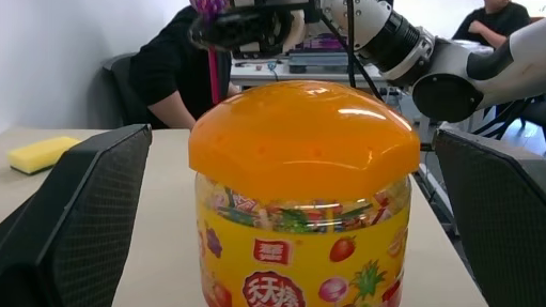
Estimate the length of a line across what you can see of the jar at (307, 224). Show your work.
Real span ≈ 12.3 cm
Edge pixels: (197, 224), (408, 224)
Span in the image = 408 − 197 = 211 px
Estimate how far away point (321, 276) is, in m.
0.219
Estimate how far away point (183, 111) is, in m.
1.047
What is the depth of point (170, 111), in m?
1.030
